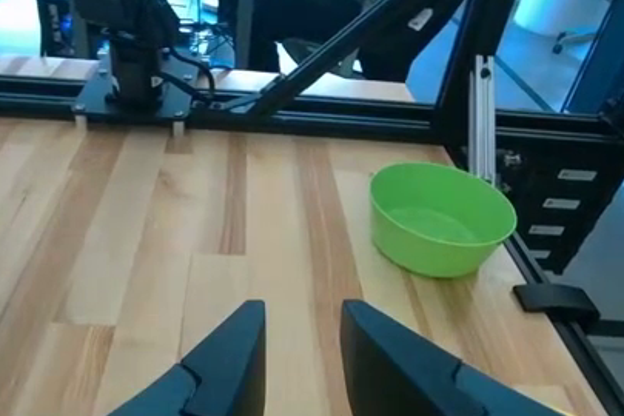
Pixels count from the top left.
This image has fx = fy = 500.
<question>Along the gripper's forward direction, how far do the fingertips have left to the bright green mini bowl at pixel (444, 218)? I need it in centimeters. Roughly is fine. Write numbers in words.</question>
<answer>thirty-five centimetres</answer>
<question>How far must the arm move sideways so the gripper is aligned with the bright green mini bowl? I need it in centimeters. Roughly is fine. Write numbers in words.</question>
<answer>sixteen centimetres to the right</answer>
